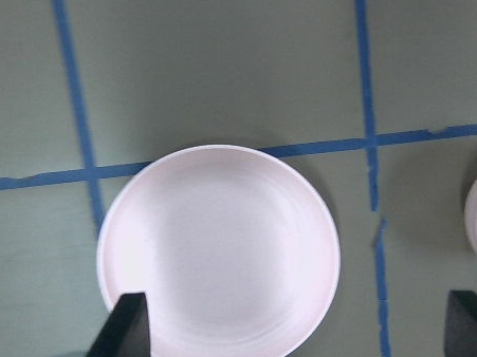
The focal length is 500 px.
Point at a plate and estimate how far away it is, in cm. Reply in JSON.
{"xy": [220, 231], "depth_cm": 42.6}
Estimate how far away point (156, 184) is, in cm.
40.1
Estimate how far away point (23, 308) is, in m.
0.419
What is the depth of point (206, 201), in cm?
41.9
